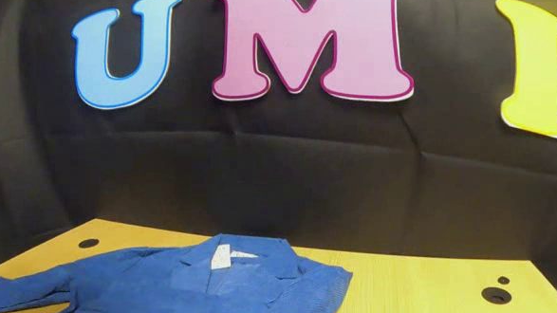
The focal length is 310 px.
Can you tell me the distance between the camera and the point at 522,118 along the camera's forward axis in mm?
396

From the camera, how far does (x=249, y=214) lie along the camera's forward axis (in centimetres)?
59.7

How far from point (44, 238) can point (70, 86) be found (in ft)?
1.77

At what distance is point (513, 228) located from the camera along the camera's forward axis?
1.459 feet

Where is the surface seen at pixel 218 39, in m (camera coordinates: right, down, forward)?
(-0.110, -0.249, 0.517)

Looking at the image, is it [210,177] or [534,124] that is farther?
[210,177]

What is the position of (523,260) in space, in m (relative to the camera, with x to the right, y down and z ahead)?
(0.513, 0.216, 0.445)

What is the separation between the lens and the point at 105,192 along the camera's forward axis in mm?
688

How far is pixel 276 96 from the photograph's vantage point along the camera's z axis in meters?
0.52

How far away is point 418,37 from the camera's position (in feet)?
1.39

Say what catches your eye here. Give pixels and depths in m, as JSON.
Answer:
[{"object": "blue jacket", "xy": [137, 311], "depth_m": 0.325}]

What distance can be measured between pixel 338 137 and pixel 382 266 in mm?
274

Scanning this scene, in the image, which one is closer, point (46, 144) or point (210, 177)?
point (210, 177)

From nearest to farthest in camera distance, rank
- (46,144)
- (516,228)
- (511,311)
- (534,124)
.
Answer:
(511,311)
(534,124)
(516,228)
(46,144)

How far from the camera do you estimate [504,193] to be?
438mm

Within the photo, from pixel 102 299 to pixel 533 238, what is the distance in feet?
2.60

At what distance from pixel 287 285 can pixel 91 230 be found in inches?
21.73

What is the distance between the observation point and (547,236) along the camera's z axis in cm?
41.9
